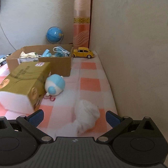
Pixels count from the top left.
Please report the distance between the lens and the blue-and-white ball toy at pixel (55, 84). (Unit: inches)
7.9in

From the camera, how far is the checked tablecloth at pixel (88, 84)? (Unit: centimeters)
26.7cm

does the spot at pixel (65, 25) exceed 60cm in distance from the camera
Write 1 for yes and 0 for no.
1

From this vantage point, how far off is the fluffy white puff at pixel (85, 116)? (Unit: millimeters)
138mm

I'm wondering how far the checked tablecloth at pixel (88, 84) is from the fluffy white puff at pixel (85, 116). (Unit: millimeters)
138mm

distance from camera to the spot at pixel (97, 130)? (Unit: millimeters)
159mm

